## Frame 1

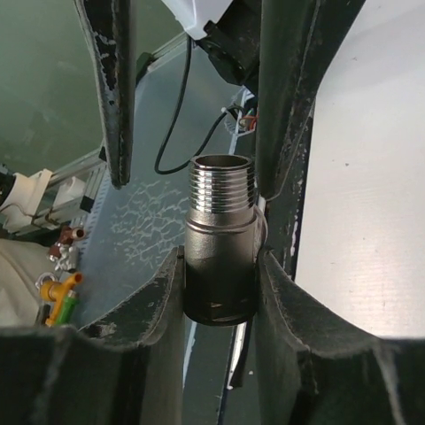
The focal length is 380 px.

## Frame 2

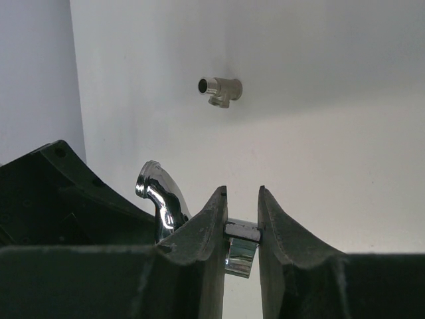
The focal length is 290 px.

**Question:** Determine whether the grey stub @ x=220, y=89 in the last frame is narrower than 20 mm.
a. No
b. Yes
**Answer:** a

